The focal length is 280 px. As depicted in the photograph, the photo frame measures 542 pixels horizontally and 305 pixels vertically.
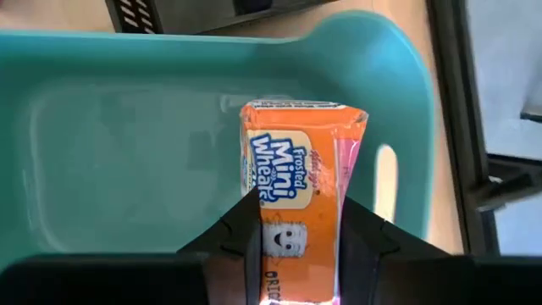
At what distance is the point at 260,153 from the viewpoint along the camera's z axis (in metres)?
0.08

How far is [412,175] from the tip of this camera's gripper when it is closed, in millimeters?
67

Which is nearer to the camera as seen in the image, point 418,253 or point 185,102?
point 418,253

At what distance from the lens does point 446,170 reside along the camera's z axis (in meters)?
0.25

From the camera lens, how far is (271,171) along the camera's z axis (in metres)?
0.08

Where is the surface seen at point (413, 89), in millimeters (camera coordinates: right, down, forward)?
(66, -28, 125)

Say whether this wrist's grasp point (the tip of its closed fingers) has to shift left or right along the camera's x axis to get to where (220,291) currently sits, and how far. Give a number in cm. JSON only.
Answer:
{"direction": "left", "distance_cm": 1.8}

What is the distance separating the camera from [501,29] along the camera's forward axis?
1.08 metres

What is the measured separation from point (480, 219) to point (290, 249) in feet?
0.79

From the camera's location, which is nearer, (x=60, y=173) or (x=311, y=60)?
(x=311, y=60)

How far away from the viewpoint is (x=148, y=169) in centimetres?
22.4

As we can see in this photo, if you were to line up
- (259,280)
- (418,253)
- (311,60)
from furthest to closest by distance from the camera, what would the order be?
1. (311,60)
2. (259,280)
3. (418,253)

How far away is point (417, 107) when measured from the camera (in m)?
0.13

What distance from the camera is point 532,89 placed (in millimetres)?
1118

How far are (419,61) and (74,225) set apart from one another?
268mm

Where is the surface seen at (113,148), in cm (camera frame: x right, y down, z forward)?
(-12.5, -0.2, 22.0)

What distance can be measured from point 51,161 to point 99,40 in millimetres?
130

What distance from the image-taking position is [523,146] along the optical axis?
114.9cm

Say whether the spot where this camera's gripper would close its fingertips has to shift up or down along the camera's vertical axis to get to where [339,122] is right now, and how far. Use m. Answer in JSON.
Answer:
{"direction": "up", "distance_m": 0.027}

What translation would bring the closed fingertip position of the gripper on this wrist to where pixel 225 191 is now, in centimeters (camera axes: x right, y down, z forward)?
(-4.7, 1.4, 12.2)

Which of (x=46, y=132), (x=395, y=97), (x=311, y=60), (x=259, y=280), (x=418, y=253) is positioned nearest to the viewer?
(x=418, y=253)

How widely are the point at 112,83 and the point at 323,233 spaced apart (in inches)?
8.19

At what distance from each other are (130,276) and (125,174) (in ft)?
0.70

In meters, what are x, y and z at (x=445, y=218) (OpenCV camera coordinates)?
(0.164, 0.062, 0.254)

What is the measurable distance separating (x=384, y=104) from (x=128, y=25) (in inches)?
6.31

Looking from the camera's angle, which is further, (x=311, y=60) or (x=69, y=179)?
(x=69, y=179)

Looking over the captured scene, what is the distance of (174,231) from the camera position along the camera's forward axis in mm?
231
